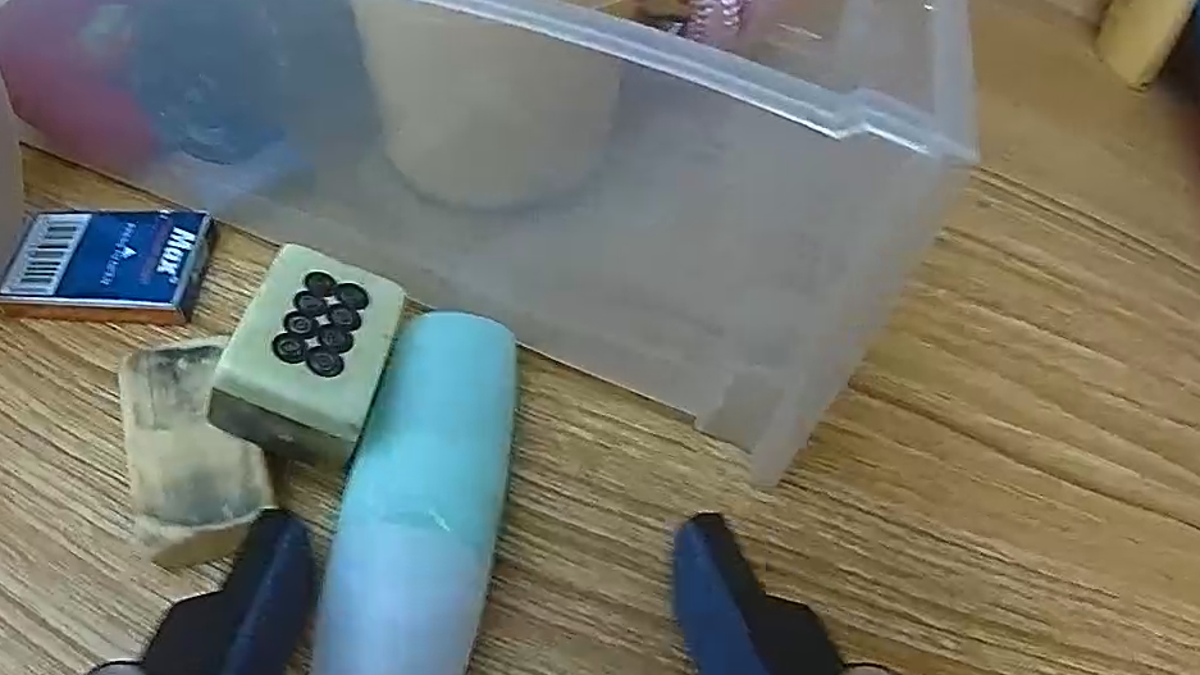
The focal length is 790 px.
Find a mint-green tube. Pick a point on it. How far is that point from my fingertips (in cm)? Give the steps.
Where the fingertips would meet: at (493, 553), depth ≈ 12.9 cm
Mint-green tube: at (423, 510), depth ≈ 11.8 cm
Forward = object depth − fingertip depth = 11.8 − 12.9 = -1.1 cm
Right of the fingertips ≈ -1.1 cm
Down from the fingertips ≈ -1.0 cm
Distance = √(forward² + right² + down²) = √((-1.1)² + (-1.1)² + (-1.0)²) = 1.8 cm
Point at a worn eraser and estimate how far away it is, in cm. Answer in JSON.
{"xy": [187, 447], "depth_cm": 12.6}
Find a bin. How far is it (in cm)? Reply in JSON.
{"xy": [756, 153], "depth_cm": 8.9}
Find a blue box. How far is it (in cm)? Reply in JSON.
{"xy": [110, 260], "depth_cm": 15.8}
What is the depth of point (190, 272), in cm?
15.7
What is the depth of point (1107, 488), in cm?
13.2
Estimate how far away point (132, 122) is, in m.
0.16
